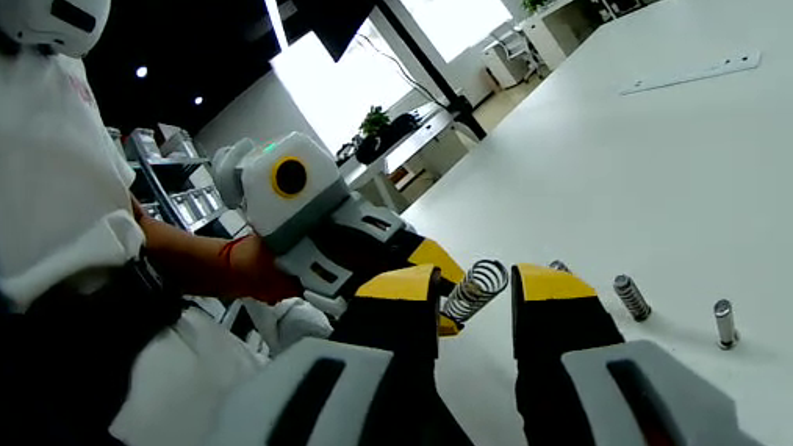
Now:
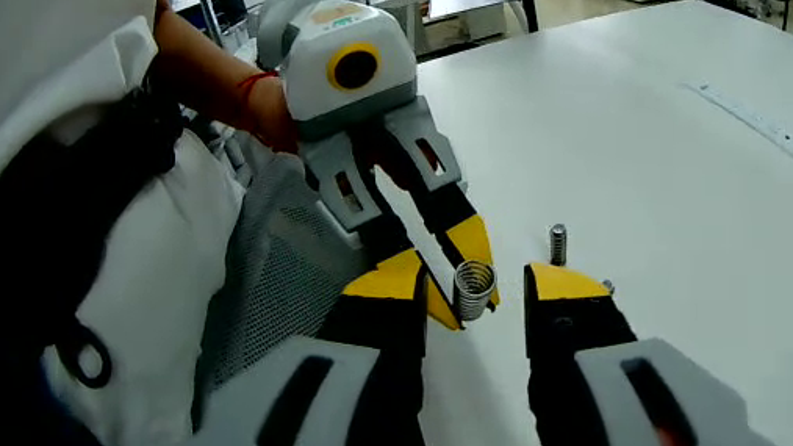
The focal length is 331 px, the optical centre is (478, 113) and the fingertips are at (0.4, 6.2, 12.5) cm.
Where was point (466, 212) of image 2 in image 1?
[419, 240]
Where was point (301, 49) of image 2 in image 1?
[247, 176]
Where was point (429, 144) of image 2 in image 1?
[373, 216]
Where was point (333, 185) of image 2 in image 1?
[311, 274]
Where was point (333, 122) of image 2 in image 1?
[294, 229]
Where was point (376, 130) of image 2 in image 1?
[330, 227]
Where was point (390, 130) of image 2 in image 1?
[340, 223]
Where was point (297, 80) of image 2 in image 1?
[250, 198]
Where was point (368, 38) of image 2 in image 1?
[291, 150]
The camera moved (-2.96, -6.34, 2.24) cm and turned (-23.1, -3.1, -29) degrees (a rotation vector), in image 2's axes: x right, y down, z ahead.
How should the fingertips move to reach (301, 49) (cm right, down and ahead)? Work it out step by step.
In image 1: (247, 176)
Lens distortion: significant, but it mostly cancels in the depth
With the camera's turn undone = (247, 176) rotated by (23.1, 3.1, 29) degrees = (289, -75)
Parallax in y = -75 - 49 = -124 px
Pixels from centre = -75 - 113 = -188 px
Depth = (focal length · move down - pixels from centre · move ahead) / parallax = (331 · (-6.34) - (-188) · 2.24) / (-124) = (-2098.54 - (-421.12)) / (-124) = -1677.42 / (-124) = 13.5 cm
Right of the camera ≈ -8.2 cm
Down from the camera ≈ -2.9 cm
Offset = (right, down, depth) - fingertips = (-8.2, -2.9, 13.5) - (0.4, 6.2, 12.5) = (-8.6, -9.1, 1.0) cm
Between the fingers? no
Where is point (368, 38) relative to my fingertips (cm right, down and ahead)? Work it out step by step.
In image 1: (291, 150)
Lens distortion: significant, but it mostly cancels in the depth
With the camera's turn undone = (291, 150) rotated by (23.1, 3.1, 29) degrees = (338, -80)
Parallax in y = -80 - 38 = -118 px
Pixels from centre = -80 - 113 = -193 px
Depth = (focal length · move down - pixels from centre · move ahead) / parallax = (331 · (-6.34) - (-193) · 2.24) / (-118) = (-2098.54 - (-432.32)) / (-118) = -1666.22 / (-118) = 14.1 cm
Right of the camera ≈ -5.0 cm
Down from the camera ≈ -3.4 cm
Offset = (right, down, depth) - fingertips = (-5.0, -3.4, 14.1) - (0.4, 6.2, 12.5) = (-5.4, -9.6, 1.6) cm
Between the fingers? no
